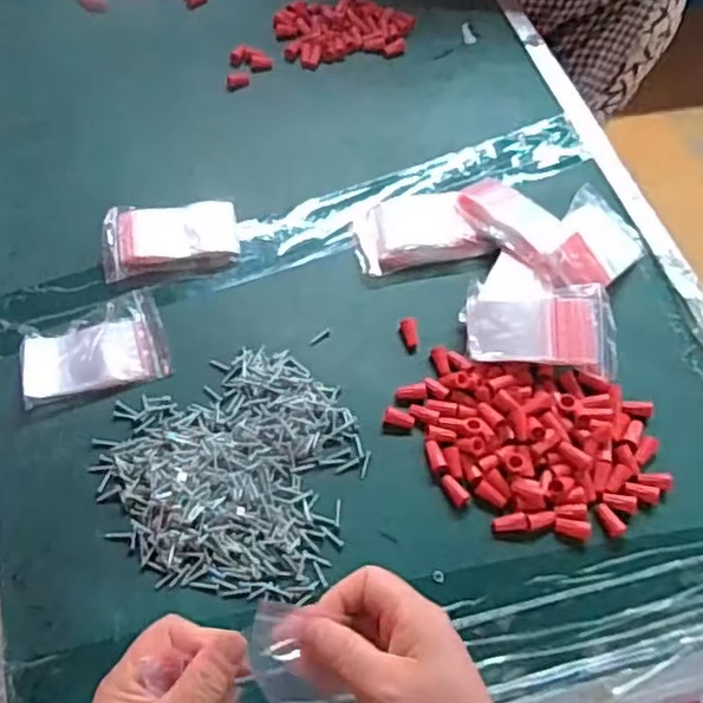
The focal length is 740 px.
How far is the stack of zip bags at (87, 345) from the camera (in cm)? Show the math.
Edge pixels: (19, 365), (163, 331)
True size ≈ 11.6 cm
Size in pixels = √((163 − 19)² + (365 − 331)²) = 148 px
Depth = focal length × true size ÷ size in pixels = 740 × 11.6 ÷ 148 = 58.0 cm
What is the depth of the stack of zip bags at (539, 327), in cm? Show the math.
Edge pixels: (466, 332), (614, 332)
True size ≈ 11.6 cm
Size in pixels = 614 − 466 = 148 px
Depth = focal length × true size ÷ size in pixels = 740 × 11.6 ÷ 148 = 58.0 cm
